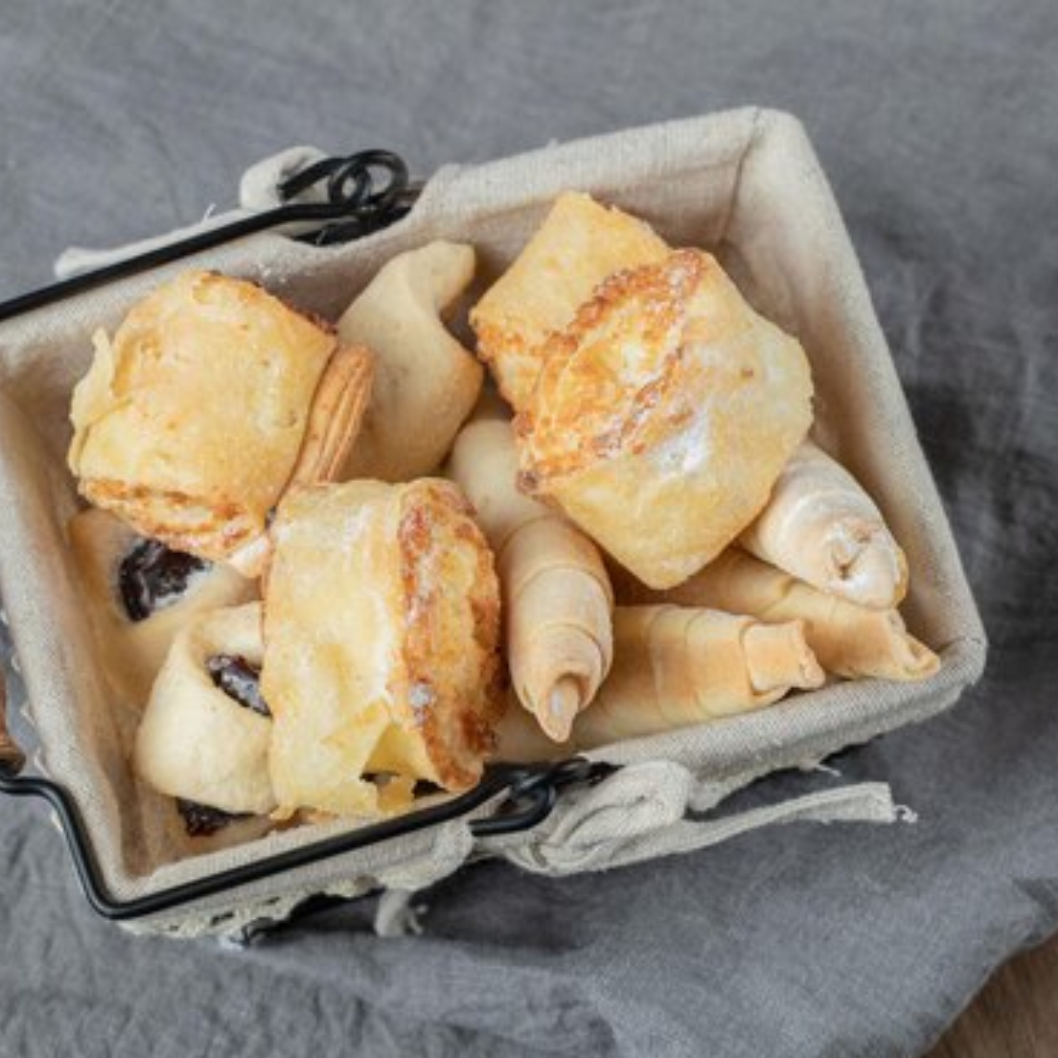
the flaky pastry seen at 665,415 width estimate	6.5 centimeters.
